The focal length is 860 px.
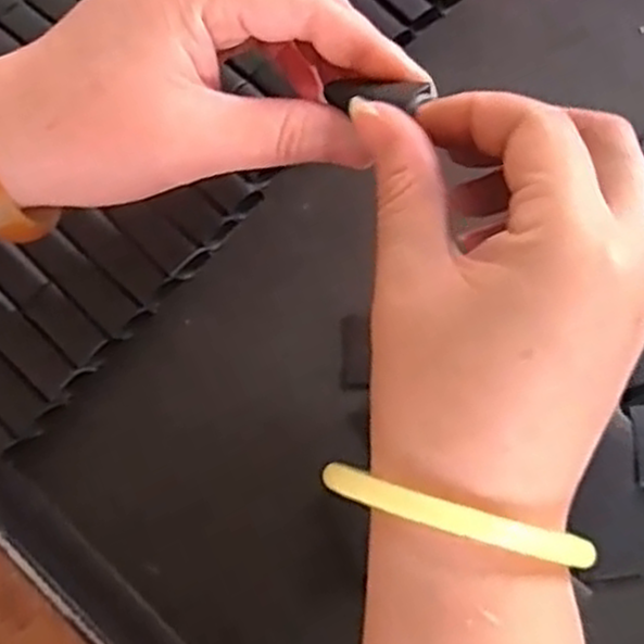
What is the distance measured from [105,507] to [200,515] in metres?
0.03

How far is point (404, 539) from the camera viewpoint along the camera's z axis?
207mm

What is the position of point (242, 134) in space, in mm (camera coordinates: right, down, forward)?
(-23, -56, 251)

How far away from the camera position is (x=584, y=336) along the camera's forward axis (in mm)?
195

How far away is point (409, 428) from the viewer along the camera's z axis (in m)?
0.20

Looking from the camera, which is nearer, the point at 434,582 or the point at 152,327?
the point at 434,582

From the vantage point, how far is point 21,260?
0.32 meters

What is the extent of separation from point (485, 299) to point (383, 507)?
0.06 metres

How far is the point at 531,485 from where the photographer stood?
201 mm

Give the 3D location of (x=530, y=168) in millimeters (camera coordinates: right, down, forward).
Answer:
(51, -37, 204)

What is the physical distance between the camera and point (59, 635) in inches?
12.39

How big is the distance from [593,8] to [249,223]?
171mm

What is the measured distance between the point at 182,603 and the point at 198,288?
110mm

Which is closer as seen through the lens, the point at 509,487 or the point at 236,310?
the point at 509,487

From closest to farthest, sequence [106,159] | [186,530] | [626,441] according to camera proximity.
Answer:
[106,159]
[626,441]
[186,530]

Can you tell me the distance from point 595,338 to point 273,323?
0.14 metres

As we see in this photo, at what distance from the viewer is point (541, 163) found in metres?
0.20

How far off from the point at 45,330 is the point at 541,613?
193 mm

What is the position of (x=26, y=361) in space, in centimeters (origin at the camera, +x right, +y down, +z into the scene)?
(-10.4, 1.3, 30.8)

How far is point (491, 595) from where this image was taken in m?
0.20

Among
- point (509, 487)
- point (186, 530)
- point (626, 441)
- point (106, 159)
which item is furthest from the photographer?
point (186, 530)

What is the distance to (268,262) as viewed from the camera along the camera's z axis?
322 mm

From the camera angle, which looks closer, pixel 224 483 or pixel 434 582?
pixel 434 582
